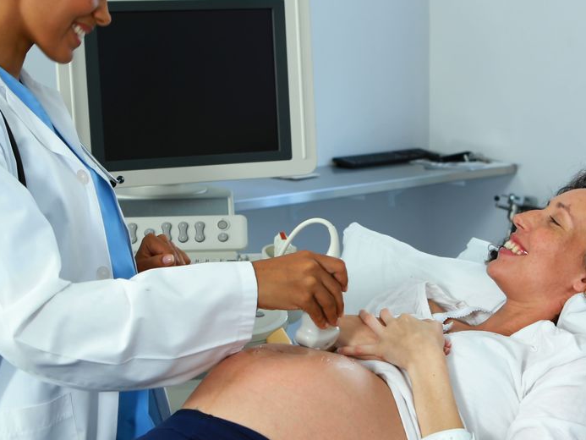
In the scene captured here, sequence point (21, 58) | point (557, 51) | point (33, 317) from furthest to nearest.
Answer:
point (557, 51), point (21, 58), point (33, 317)

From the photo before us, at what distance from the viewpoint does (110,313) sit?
3.62ft

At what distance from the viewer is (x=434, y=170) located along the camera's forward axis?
3.09 metres

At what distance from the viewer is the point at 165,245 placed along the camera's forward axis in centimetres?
161

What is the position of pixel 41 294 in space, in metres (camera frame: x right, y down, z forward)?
(-0.30, 0.09, 1.07)

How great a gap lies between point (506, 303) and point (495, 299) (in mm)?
187

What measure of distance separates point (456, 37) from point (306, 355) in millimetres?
2239

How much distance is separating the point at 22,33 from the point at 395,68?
230cm

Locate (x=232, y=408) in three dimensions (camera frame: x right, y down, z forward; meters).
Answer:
(-0.09, 0.27, 1.31)

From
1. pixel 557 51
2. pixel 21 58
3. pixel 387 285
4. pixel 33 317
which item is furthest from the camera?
pixel 557 51

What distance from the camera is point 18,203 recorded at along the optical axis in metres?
1.09

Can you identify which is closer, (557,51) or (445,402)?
(445,402)

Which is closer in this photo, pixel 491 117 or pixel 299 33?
pixel 299 33

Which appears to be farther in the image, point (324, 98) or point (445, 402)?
point (324, 98)

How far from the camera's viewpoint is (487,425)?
150cm

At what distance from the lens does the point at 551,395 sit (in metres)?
1.45

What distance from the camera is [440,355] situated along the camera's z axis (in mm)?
1466

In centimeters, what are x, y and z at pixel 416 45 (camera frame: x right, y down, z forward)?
(48, -68, 346)

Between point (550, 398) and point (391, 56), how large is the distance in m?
2.17

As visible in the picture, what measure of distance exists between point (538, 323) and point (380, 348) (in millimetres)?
321

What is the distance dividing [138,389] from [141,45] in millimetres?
1085

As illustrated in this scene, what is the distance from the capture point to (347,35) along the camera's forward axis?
330 cm

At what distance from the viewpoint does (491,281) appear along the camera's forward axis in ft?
6.58
